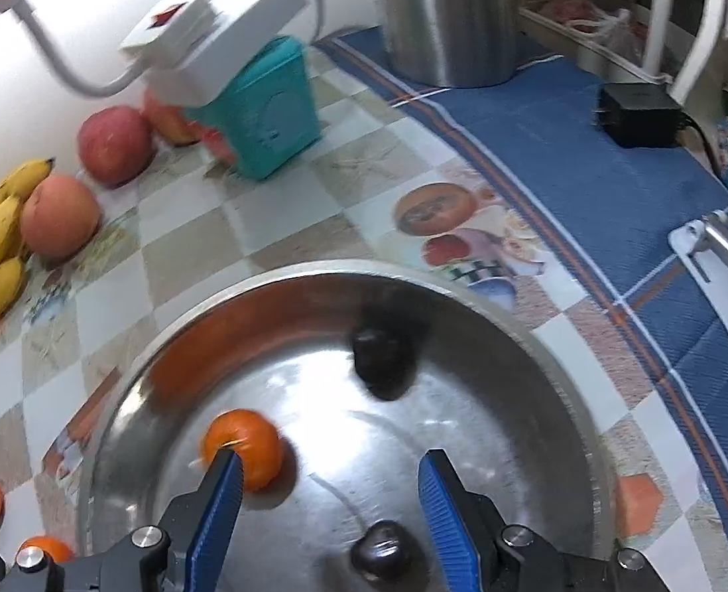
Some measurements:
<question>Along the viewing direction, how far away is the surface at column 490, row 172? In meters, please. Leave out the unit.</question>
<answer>0.252</answer>
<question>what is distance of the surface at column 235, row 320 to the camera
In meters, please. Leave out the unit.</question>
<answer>0.191</answer>
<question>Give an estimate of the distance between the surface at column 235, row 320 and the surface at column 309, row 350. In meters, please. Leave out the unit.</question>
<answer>0.040</answer>
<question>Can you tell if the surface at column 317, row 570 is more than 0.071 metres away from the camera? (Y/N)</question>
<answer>Y</answer>
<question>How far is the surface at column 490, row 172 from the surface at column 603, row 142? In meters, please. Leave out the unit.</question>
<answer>0.111</answer>
